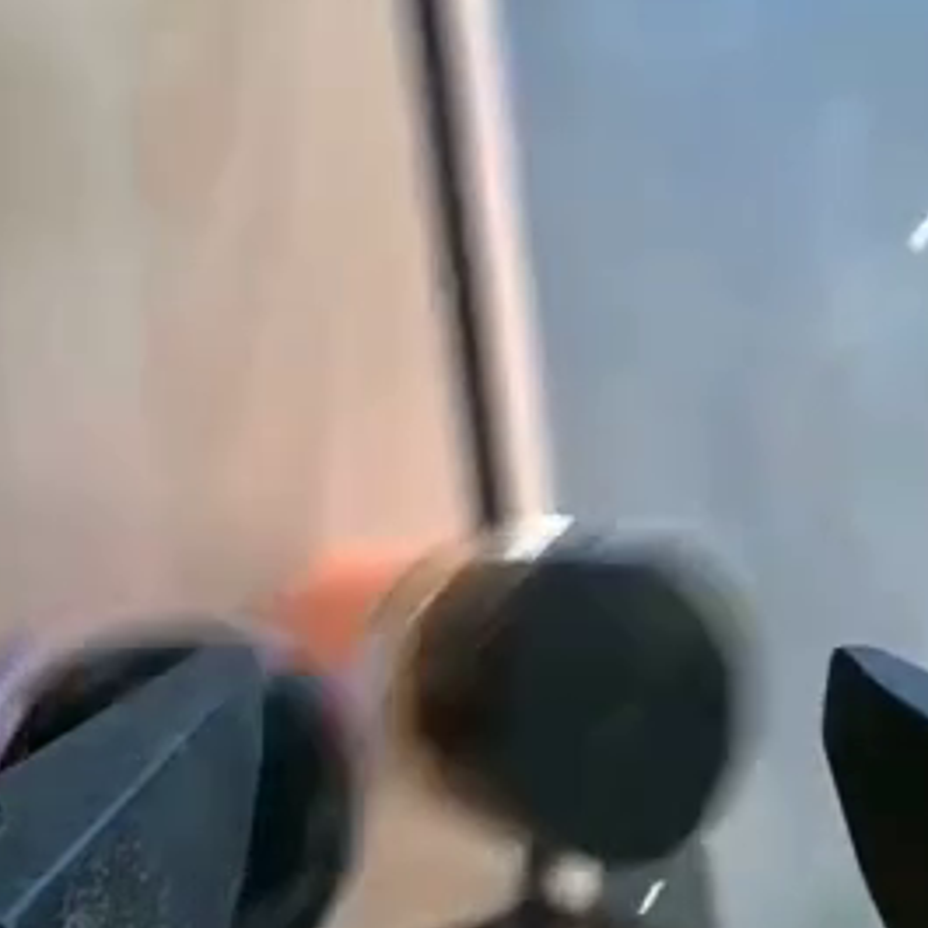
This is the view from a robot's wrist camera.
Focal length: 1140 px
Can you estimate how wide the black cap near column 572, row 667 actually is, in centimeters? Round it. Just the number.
4

